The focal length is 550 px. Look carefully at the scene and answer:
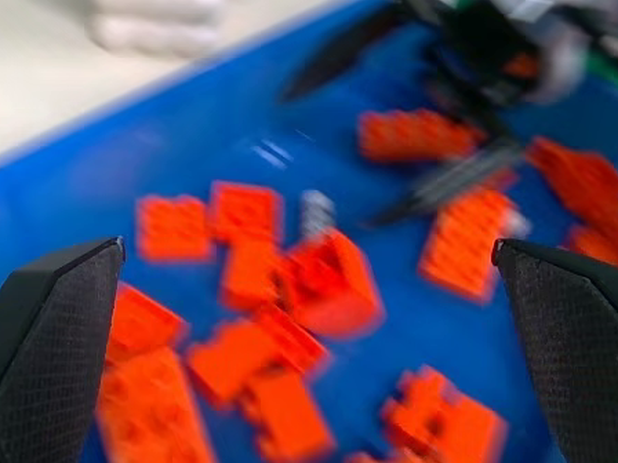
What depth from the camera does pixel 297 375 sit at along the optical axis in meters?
0.20

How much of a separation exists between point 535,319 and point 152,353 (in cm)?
14.0

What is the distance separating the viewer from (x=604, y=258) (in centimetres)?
28.8

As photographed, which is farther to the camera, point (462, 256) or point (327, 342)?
point (462, 256)

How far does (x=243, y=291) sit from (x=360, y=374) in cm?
5.9

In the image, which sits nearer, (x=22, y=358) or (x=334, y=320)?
(x=22, y=358)

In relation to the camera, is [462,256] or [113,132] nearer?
[113,132]

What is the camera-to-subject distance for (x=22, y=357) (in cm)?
6.0

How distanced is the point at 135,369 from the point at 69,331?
12.2 centimetres

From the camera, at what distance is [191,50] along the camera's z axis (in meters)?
0.36

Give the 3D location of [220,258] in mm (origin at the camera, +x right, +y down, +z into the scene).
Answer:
(-41, 12, 248)

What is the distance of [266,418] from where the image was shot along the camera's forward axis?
0.19 meters

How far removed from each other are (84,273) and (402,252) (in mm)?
210

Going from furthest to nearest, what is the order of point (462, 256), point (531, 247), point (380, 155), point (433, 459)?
point (380, 155) > point (462, 256) > point (433, 459) > point (531, 247)

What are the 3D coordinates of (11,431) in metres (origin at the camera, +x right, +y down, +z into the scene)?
(-0.033, 0.022, 0.057)

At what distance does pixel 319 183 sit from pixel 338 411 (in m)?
0.13

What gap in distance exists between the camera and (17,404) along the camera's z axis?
0.06 m

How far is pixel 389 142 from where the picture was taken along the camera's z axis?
0.31m

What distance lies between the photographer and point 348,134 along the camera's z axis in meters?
0.33

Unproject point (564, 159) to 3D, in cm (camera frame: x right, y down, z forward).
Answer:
(14.9, -4.3, 33.1)

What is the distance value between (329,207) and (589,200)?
15.1 centimetres

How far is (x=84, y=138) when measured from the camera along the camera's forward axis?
0.21m

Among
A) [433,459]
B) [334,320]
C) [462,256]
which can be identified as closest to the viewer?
[433,459]
